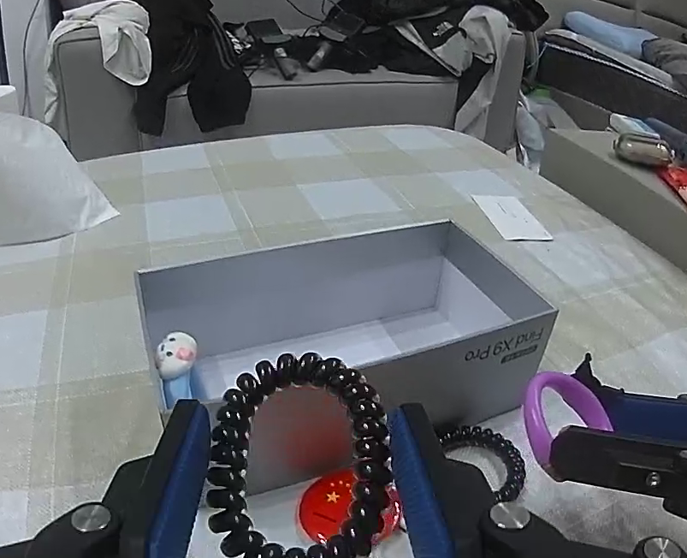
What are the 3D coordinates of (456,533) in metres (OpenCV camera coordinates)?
(0.018, 0.040, 0.075)

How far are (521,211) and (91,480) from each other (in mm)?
412

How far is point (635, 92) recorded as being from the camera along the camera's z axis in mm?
1629

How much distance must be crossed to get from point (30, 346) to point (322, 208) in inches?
10.36

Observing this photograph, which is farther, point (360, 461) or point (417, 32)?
point (417, 32)

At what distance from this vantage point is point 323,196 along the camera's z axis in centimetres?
46.8

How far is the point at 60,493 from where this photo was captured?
0.20 meters

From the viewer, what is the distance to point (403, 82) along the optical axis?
1359 mm

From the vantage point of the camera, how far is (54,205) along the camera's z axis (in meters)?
0.38

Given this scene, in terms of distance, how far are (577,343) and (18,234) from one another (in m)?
0.42

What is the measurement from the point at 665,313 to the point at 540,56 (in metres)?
2.06

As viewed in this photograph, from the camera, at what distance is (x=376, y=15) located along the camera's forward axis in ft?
4.71

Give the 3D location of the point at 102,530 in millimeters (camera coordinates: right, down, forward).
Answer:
(-36, 39, 68)

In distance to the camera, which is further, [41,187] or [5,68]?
[5,68]

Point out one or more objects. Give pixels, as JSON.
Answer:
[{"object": "black spiral bracelet", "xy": [297, 468]}, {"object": "red round badge", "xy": [338, 505]}]

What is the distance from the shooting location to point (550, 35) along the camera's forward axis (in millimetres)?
2008

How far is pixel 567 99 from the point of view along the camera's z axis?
192.5cm

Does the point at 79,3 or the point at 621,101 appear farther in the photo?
the point at 621,101
